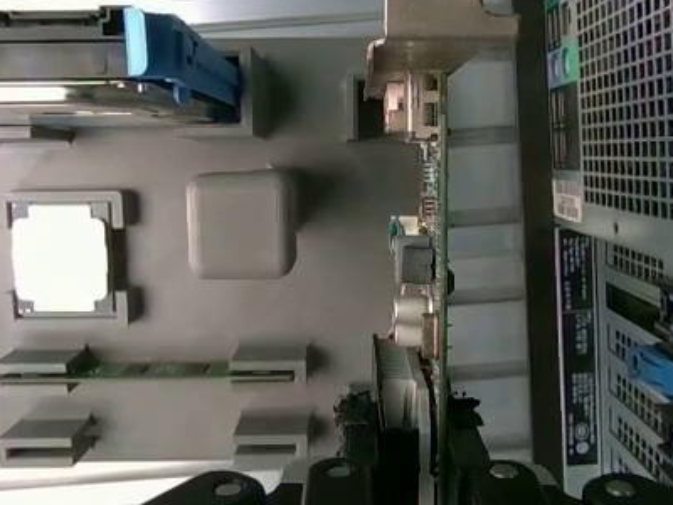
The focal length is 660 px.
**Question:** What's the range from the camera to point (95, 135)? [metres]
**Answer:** The distance from the camera to point (95, 135) is 0.32 m.

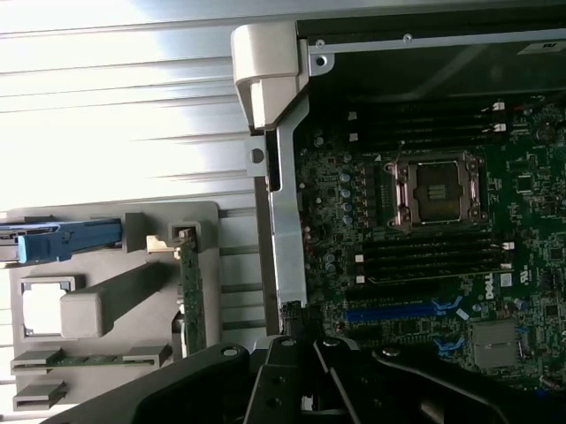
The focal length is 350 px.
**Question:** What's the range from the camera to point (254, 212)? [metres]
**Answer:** The distance from the camera to point (254, 212) is 0.36 m.

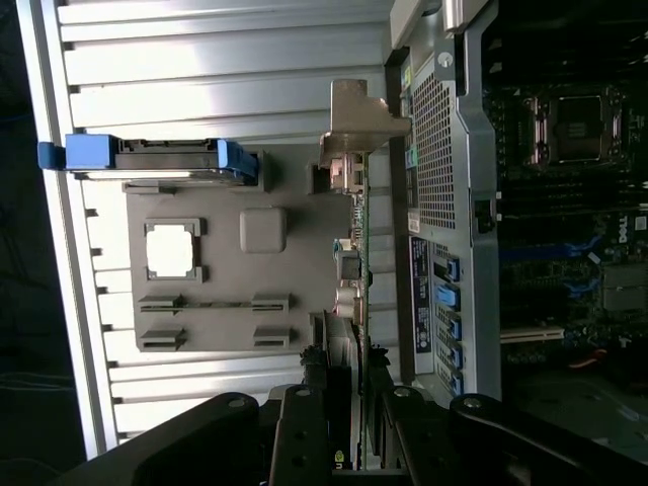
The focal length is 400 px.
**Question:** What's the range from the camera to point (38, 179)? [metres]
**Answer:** The distance from the camera to point (38, 179) is 1.22 m.

